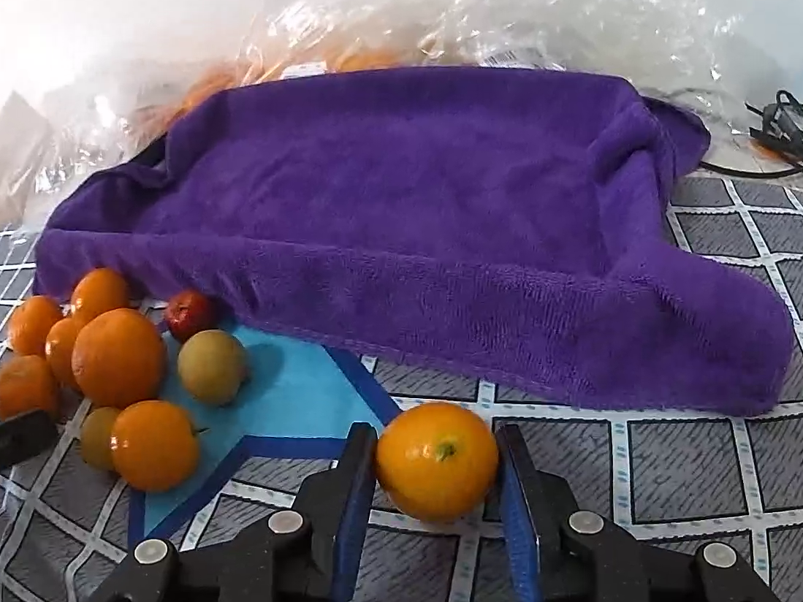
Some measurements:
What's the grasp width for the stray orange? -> Measured across, the stray orange comes to 3.0cm.
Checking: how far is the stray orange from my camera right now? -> Looking through the camera, the stray orange is about 10.0cm away.
